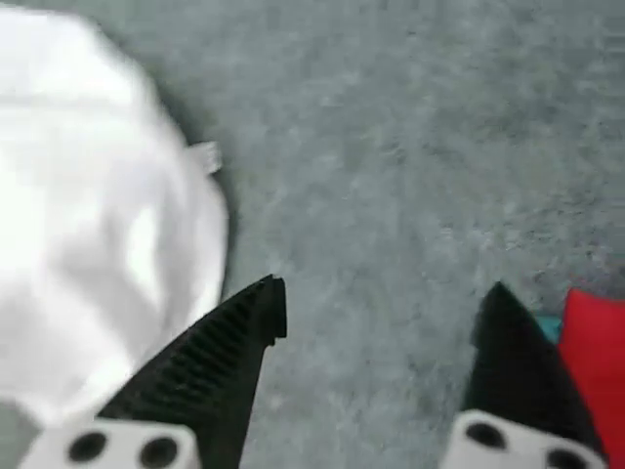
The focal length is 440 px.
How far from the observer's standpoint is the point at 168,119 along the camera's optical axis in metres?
0.224

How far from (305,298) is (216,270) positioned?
0.161 feet

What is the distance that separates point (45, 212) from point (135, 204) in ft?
0.166

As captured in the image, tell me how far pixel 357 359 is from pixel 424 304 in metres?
0.046

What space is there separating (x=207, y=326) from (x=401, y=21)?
0.172 m

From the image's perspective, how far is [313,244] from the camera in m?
0.228

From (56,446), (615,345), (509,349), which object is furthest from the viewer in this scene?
(615,345)

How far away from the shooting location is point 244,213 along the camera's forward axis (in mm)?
228

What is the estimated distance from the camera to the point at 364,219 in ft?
0.736

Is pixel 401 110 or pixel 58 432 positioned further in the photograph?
pixel 401 110

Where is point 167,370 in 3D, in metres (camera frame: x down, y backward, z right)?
(0.030, -0.093, -0.029)

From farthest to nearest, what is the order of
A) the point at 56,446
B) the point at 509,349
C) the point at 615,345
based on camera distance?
the point at 615,345, the point at 509,349, the point at 56,446

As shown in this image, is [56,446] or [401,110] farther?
[401,110]

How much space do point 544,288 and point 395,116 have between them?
114 mm

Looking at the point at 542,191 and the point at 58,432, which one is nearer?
the point at 58,432

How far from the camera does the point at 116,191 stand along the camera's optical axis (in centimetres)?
23.2

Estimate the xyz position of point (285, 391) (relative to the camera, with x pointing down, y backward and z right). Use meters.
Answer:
(0.089, -0.243, -0.012)

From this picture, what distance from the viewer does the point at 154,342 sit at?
9.58 inches

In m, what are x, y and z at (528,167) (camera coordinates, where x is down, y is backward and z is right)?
(-0.030, -0.215, 0.107)

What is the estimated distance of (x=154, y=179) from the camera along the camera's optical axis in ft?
0.749

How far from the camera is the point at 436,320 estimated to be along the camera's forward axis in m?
0.231

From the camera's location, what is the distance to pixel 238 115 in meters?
0.221

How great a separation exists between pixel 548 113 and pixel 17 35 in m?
0.266
